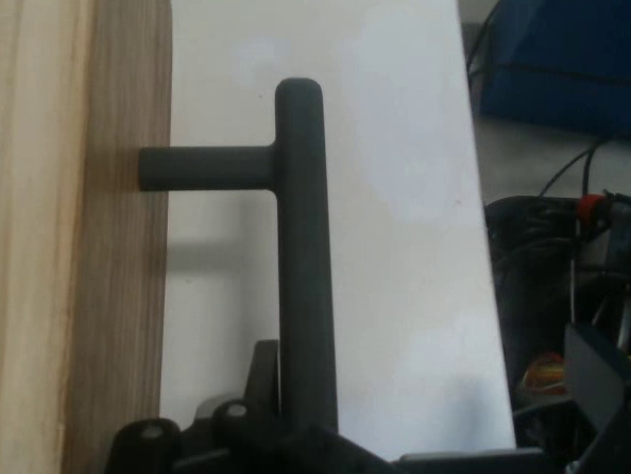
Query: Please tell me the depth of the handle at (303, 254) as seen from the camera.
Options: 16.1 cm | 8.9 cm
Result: 16.1 cm
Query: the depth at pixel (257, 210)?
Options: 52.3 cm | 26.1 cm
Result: 26.1 cm
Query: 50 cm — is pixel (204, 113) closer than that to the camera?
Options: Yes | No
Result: Yes
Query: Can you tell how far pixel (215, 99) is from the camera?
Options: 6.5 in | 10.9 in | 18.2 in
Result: 10.9 in
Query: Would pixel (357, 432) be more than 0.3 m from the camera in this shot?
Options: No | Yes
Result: No
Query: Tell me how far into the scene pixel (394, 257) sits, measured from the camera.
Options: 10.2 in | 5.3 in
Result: 10.2 in
